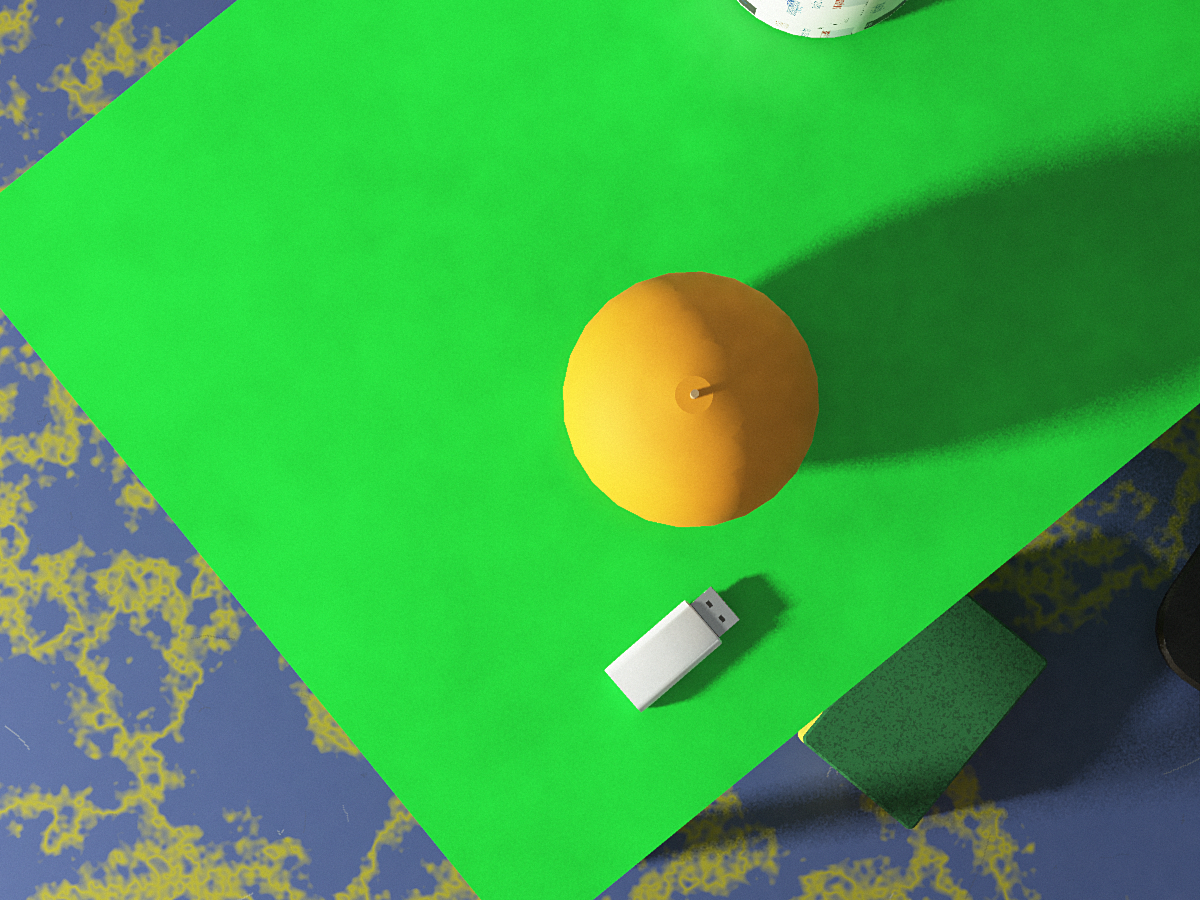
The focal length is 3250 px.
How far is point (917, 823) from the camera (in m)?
1.309
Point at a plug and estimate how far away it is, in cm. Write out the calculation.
Position in the image: (672, 648)
Edges: (623, 690), (725, 602)
Size in pixels = sqrt((725 - 623)**2 + (690 - 602)**2) = 135 px
True size ~ 4.3 cm
Depth = focal length * true size / size in pixels = 3250 * 4.3 / 135 = 103.5 cm
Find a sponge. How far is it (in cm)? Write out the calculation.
Position in the image: (926, 710)
Edges: (853, 784), (992, 615)
Size in pixels = sqrt((992 - 853)**2 + (784 - 615)**2) = 219 px
True size ~ 8.8 cm
Depth = focal length * true size / size in pixels = 3250 * 8.8 / 219 = 130.6 cm
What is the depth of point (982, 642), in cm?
131.0
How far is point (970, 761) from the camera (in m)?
1.346
